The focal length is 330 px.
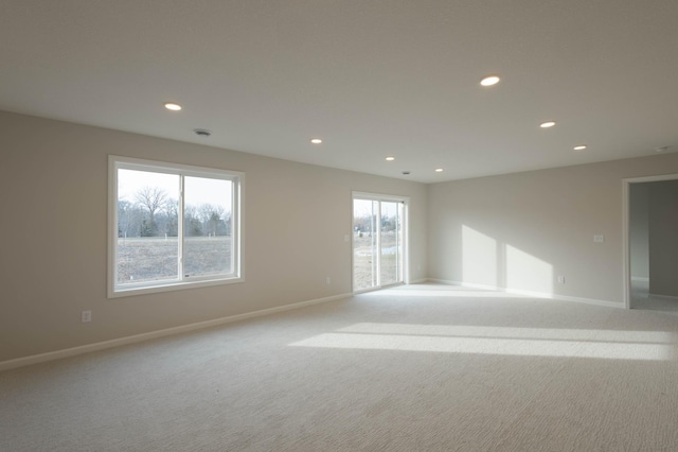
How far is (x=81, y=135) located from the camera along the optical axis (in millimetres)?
3725

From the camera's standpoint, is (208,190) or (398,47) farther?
(208,190)

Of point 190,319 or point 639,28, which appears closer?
point 639,28

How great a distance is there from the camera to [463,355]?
356cm

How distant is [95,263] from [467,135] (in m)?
4.69

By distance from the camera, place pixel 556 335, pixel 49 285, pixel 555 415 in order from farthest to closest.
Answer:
pixel 556 335
pixel 49 285
pixel 555 415

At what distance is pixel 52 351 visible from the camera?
353 centimetres

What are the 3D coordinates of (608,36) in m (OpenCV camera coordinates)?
(1.65, -1.16, 2.04)

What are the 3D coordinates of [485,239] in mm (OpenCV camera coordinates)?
(3262, 294, 7391)

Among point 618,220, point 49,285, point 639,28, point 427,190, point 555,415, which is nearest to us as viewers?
point 639,28

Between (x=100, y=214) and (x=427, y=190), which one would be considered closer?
(x=100, y=214)

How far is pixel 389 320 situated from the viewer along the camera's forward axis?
16.1 ft

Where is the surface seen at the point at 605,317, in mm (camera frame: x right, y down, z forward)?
(4013, 1380, 5008)

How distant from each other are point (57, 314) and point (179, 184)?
202cm

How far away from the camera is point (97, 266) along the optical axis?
3.82 meters

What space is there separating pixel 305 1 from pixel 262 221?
385cm

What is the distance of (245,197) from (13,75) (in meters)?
2.83

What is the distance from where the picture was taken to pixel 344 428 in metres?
2.29

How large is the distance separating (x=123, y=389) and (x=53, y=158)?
2538 mm

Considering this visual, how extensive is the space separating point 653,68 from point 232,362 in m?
4.35

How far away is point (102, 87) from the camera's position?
279 centimetres

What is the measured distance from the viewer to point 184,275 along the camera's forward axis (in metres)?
4.61

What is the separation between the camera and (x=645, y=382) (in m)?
2.89
